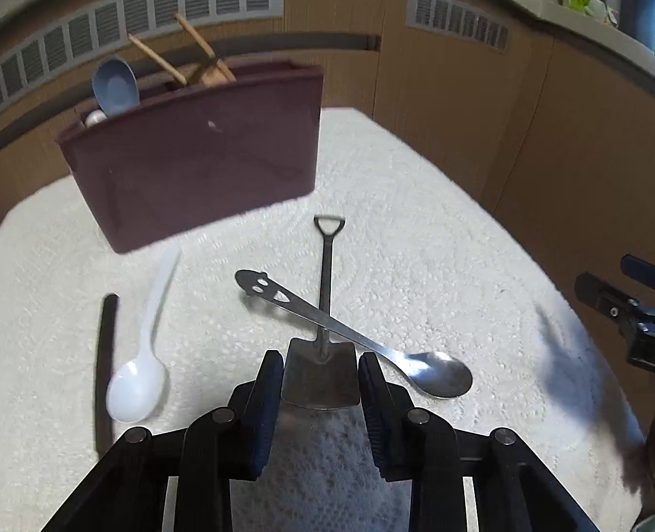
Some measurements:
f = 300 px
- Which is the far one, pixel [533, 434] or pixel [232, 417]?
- pixel [533, 434]
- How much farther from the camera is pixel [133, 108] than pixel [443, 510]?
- 8.4 cm
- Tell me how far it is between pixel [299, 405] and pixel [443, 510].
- 9.5 cm
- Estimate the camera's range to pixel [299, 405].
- 12.7 cm
